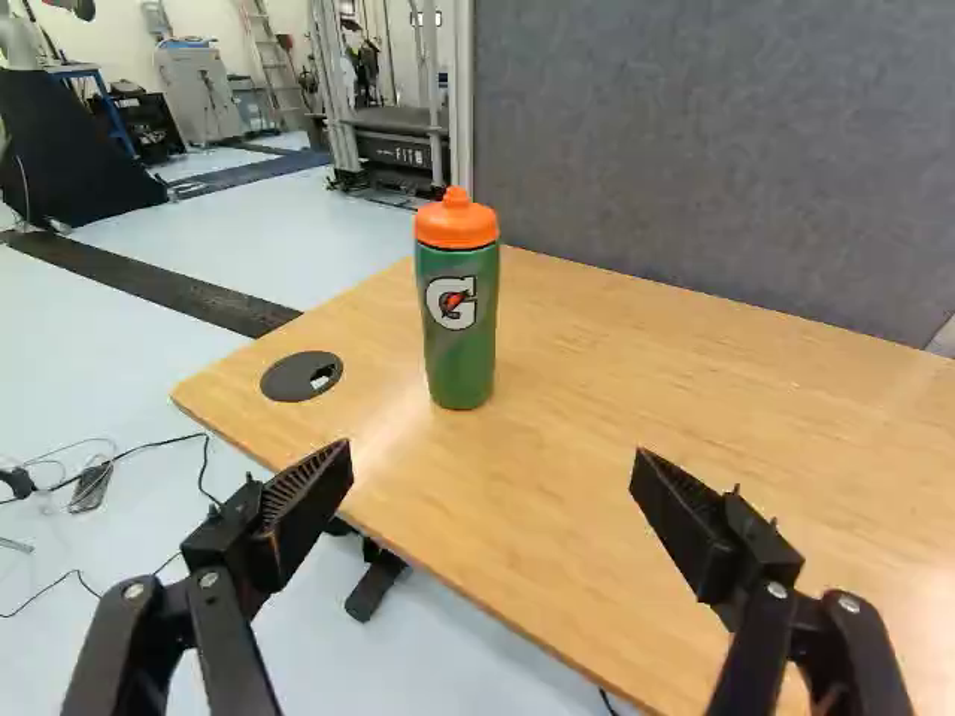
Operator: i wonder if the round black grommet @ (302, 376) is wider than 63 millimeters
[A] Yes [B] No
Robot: [A]
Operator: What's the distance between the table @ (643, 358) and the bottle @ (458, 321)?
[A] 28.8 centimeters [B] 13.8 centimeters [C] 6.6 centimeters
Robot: [A]
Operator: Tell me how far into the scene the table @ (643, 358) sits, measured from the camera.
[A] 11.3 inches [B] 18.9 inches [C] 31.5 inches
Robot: [B]
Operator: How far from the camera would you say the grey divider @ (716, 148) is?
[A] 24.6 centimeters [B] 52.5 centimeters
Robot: [B]
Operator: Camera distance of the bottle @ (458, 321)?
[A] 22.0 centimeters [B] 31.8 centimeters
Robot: [B]
